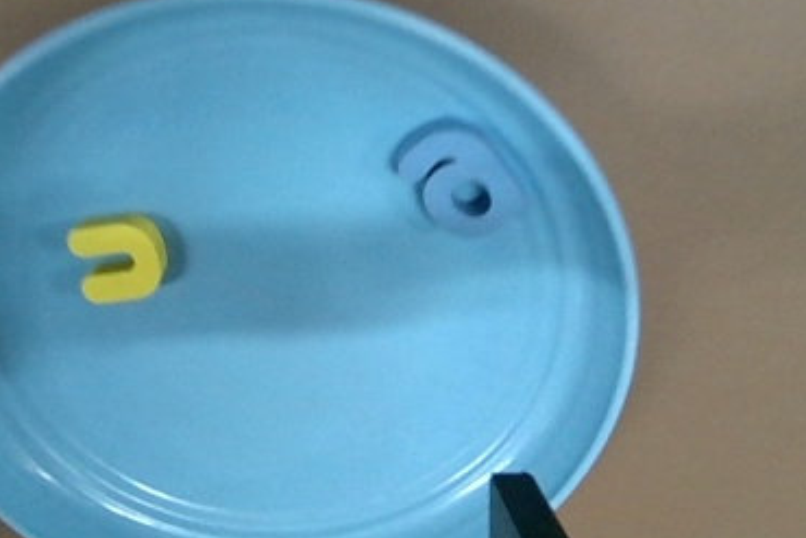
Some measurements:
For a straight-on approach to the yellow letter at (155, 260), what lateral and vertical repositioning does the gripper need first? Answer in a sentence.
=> 28 mm to the left and 30 mm up should do it.
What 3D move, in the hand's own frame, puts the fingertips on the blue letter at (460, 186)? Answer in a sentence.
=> The blue letter at (460, 186) is 54 mm to the right, 51 mm up and 66 mm forward.
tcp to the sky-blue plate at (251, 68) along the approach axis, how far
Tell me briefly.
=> About 60 mm, forward only.
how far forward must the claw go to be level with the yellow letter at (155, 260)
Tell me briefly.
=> Still 73 mm.
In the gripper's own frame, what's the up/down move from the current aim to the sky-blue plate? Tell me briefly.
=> Just 82 mm up.
